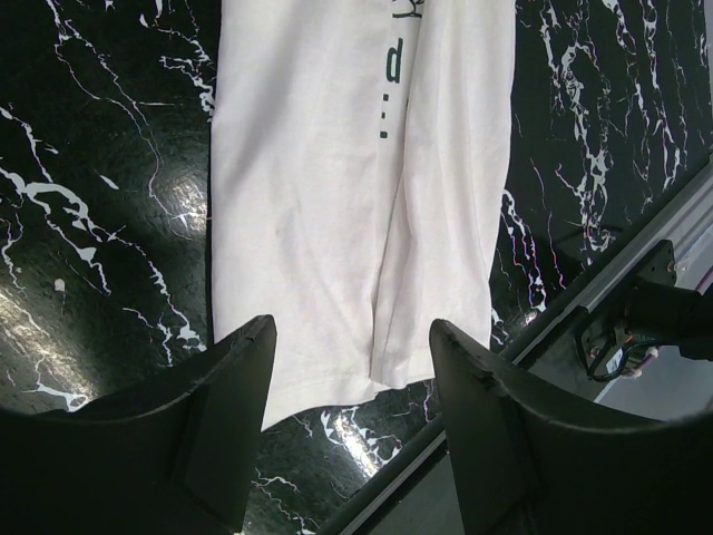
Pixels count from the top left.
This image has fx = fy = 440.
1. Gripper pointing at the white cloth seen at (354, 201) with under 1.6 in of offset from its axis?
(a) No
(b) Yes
a
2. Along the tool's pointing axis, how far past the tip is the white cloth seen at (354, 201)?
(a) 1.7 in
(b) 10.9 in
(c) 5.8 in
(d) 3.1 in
c
